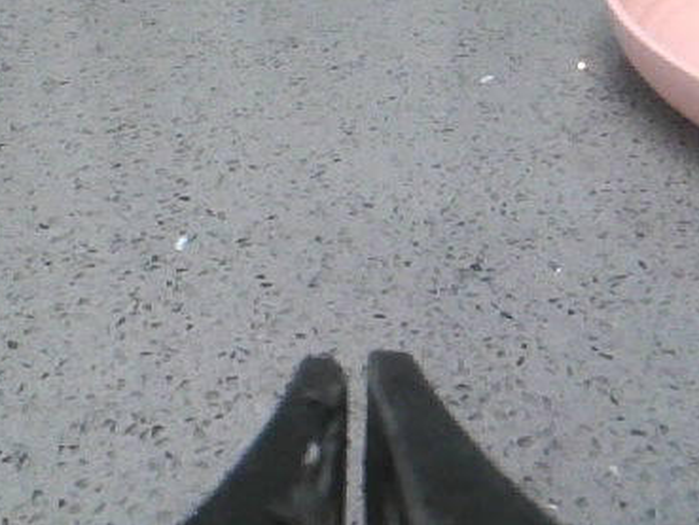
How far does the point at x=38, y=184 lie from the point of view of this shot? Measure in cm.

23.8 cm

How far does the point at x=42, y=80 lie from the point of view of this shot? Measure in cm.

28.4 cm

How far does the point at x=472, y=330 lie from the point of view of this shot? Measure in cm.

20.1 cm

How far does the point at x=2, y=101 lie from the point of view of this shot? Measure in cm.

27.2 cm

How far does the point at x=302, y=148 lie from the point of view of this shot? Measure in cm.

25.7 cm

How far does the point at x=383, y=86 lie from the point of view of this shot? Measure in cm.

28.8 cm

